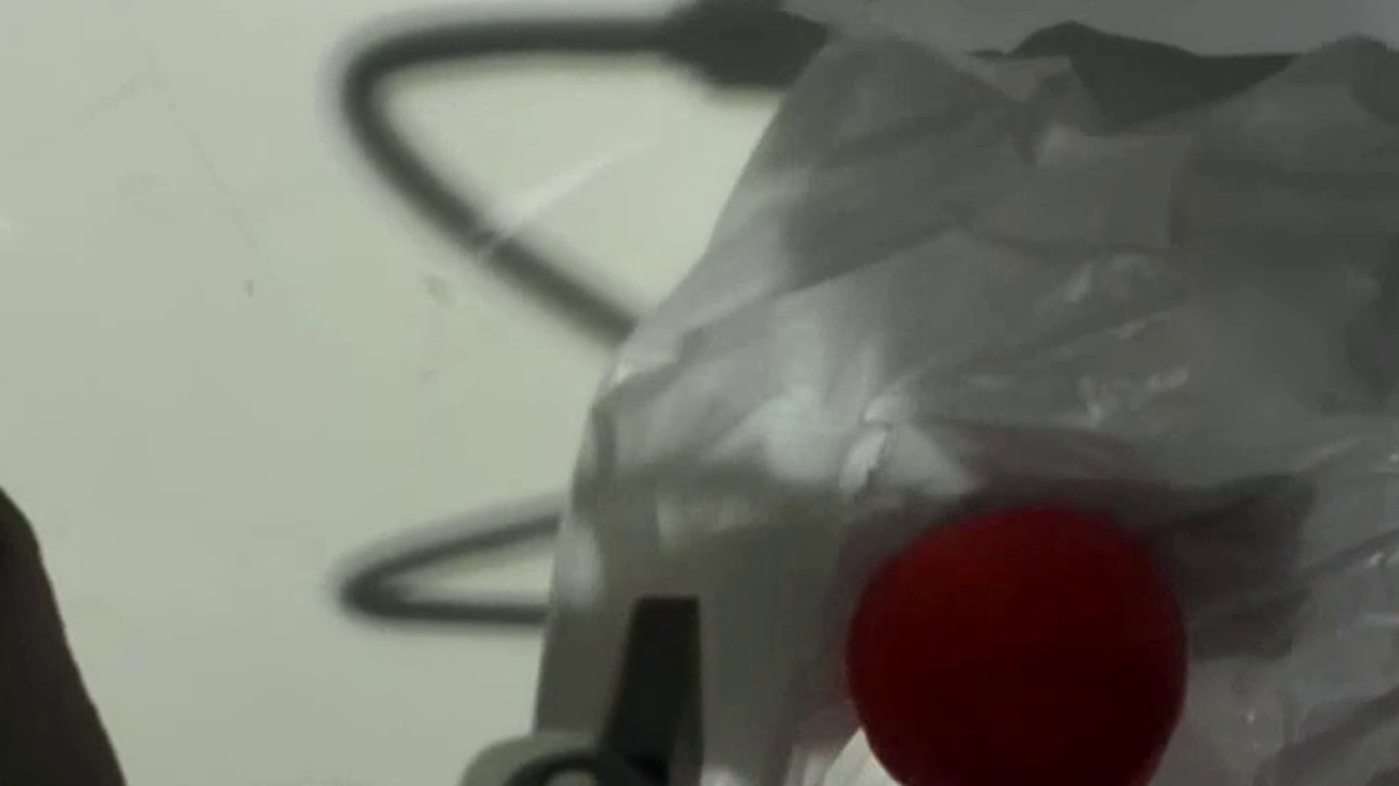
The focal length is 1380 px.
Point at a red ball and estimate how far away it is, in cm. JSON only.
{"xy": [1013, 658], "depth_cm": 17.5}
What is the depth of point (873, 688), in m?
0.183
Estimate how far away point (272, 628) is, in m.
0.221
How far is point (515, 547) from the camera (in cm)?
21.2
